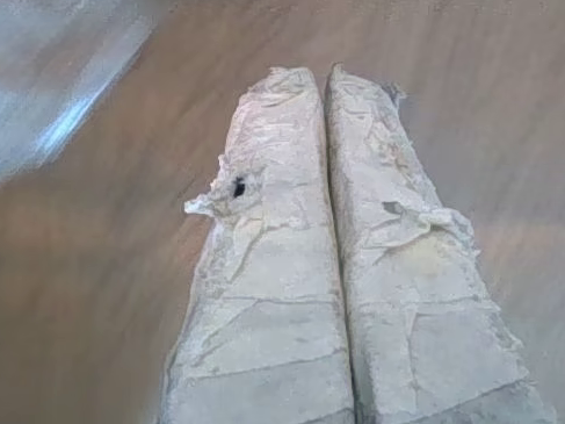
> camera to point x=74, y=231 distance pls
0.401 meters
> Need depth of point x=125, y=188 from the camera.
0.387 meters
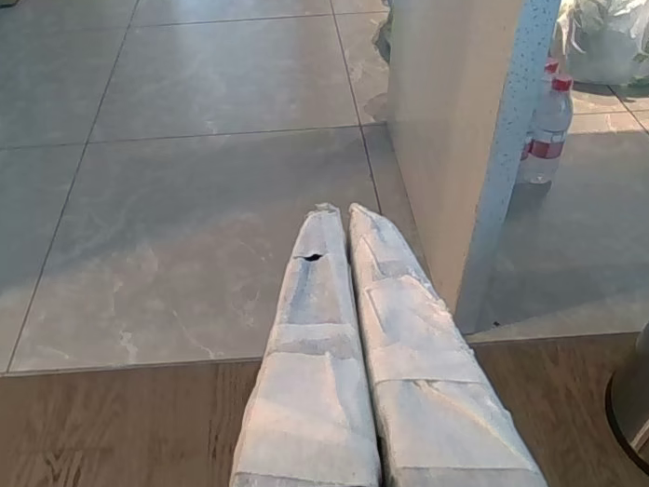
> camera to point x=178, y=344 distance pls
0.929 meters
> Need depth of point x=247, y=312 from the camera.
0.980 meters
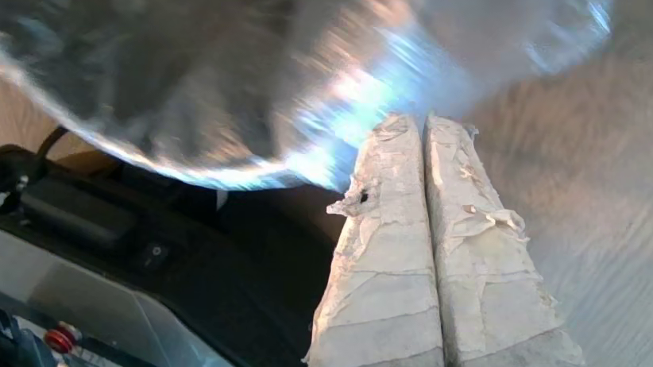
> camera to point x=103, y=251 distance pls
0.422 meters
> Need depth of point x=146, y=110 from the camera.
0.224 meters
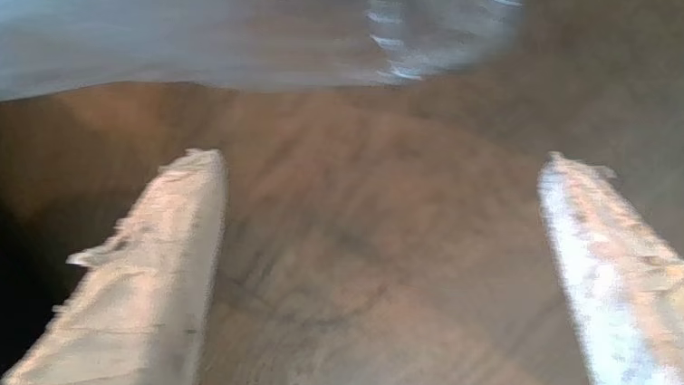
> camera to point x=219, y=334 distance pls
0.477 meters
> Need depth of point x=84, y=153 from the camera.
0.441 meters
